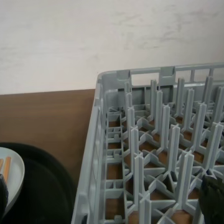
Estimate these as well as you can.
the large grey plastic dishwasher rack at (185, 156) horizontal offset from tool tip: 3.3 in right
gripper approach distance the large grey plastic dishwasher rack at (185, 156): 3.9 in
